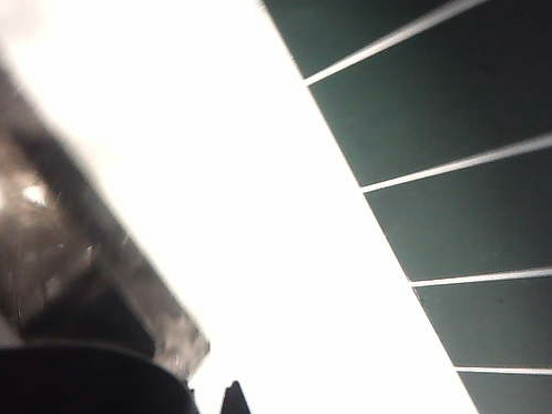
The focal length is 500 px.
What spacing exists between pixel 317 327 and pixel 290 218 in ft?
0.260

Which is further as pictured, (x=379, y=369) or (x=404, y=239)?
(x=379, y=369)

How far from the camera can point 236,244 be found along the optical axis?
12.31 inches

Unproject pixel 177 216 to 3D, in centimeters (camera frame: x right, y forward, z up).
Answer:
(-5.6, 28.5, -0.6)

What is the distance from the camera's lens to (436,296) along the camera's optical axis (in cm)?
34.2

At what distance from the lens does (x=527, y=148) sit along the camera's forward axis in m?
0.259

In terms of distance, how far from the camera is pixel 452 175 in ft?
0.945

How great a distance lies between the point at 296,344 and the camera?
0.336 meters

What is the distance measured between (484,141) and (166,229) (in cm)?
17.6

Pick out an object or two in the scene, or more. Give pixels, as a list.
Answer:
- mug (34, 407)

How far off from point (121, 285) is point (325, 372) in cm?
16.9

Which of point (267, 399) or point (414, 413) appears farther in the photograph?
point (414, 413)

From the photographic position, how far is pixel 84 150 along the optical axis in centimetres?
25.1

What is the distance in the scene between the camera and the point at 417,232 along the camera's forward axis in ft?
1.054

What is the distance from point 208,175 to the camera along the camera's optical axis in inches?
12.09

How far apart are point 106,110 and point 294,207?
0.445 ft

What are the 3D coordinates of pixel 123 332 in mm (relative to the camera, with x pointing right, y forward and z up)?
(-77, 255, -64)

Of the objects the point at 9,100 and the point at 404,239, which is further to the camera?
the point at 404,239
